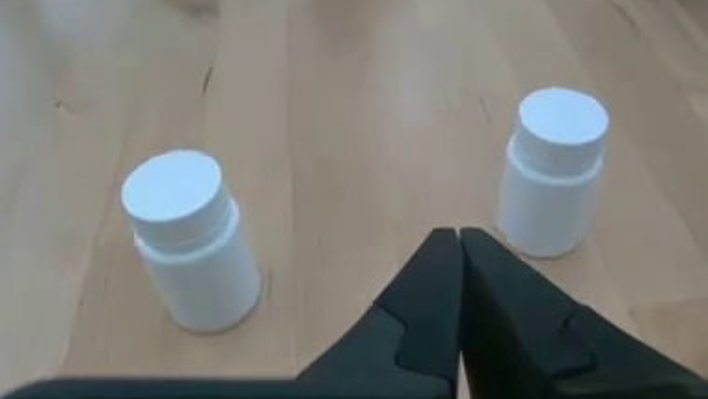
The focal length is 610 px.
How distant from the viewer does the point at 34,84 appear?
389 millimetres

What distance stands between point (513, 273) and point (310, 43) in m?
0.343

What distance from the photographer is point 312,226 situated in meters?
0.295

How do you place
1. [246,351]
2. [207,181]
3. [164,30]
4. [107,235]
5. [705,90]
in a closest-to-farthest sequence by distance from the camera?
[207,181], [246,351], [107,235], [705,90], [164,30]

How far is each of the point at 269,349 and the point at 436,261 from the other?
0.178 m

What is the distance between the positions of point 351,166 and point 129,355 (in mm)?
137

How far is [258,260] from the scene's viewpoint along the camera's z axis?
0.933 feet

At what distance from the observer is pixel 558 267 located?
0.269 metres

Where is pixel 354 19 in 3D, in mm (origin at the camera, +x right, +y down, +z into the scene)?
(1, -127, 422)

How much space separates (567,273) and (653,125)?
0.398ft

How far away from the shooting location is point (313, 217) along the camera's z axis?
30.0 cm

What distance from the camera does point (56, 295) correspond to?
0.279 meters

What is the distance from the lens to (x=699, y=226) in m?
0.279

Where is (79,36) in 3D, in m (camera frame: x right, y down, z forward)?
(-0.190, -0.113, 0.427)

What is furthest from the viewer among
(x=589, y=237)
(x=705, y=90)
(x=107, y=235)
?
(x=705, y=90)

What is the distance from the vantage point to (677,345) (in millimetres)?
239

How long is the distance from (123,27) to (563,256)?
0.337 meters

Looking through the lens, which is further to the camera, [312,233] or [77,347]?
[312,233]

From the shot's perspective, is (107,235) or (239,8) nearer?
(107,235)

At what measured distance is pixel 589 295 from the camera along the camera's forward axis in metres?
0.258

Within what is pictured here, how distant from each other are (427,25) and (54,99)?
0.796ft

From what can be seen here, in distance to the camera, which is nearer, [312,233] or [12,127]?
[312,233]

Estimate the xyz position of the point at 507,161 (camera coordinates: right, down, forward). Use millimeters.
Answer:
(66, -16, 254)
